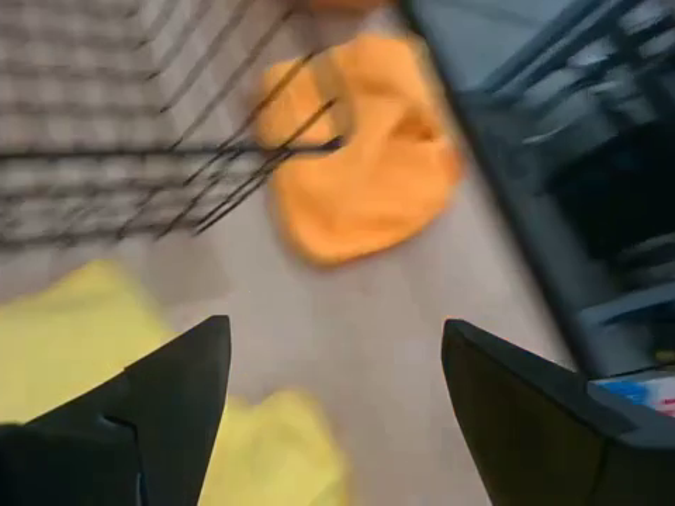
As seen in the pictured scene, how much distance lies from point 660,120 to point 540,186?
0.585m

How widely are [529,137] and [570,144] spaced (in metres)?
0.233

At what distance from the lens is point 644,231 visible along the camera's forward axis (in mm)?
2487

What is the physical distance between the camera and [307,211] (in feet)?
1.035

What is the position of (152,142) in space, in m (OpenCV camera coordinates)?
(-0.119, -0.071, 0.283)

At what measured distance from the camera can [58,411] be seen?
0.191ft

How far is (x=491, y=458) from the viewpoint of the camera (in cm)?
8.8

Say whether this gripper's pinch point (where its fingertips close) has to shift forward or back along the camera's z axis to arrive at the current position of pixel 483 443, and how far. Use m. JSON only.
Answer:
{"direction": "back", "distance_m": 0.019}

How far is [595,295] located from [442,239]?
97.43 inches

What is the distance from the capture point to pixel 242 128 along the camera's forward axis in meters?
0.329

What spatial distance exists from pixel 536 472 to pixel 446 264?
321mm

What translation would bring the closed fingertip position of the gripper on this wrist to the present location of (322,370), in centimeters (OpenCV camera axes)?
(-1.1, 5.5, 17.7)

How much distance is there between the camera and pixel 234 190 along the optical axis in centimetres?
29.7

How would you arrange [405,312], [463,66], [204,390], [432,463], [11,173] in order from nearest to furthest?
[204,390] → [11,173] → [432,463] → [405,312] → [463,66]

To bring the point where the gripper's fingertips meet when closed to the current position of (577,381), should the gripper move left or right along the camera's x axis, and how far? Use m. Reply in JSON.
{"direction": "right", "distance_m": 0.038}

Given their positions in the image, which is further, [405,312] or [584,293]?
[584,293]

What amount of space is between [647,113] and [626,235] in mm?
629

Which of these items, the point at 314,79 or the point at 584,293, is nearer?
the point at 314,79

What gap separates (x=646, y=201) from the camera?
7.936ft

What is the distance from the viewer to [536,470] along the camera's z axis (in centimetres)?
7.5

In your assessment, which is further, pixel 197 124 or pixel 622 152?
pixel 622 152

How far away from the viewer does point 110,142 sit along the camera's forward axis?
10.51 inches

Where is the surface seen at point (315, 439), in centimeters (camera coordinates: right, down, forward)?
(-1.2, 9.7, 23.6)

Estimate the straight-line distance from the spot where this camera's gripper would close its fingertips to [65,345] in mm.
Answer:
160

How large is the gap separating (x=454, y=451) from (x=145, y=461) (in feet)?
0.977

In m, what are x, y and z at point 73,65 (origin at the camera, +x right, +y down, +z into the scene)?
(-0.166, -0.119, 0.273)

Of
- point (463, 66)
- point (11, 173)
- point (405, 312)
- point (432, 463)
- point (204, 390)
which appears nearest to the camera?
point (204, 390)
